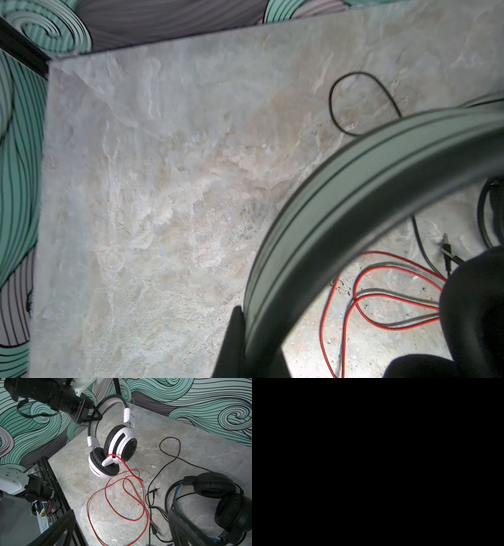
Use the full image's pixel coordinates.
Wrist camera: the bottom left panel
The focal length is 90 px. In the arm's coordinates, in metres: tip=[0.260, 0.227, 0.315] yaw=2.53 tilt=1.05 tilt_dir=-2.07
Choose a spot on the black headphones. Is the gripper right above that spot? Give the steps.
Black headphones: pixel (223, 494)
Spot straight below the gripper: (138, 522)
Gap right in the picture ≈ 0.272 m
Gap up in the picture ≈ 0.064 m
Picture right, in the arm's axes = (cos(yaw), sin(yaw)) = (cos(2.53), sin(2.53)) = (-0.819, 0.574)
Picture up, in the arm's axes = (-sin(yaw), cos(yaw)) = (-0.574, -0.819)
Move = gap right · picture right + gap up · picture up = 0.272 · (-0.819, 0.574) + 0.064 · (-0.574, -0.819) = (-0.260, 0.104) m
Goal = tip + move = (0.260, 0.227) + (-0.260, 0.104) = (0.000, 0.331) m
Length of the move = √((-0.260)² + 0.104²) = 0.280 m
Lined up (within 0.02 m)? 0.280 ≥ 0.02, so no
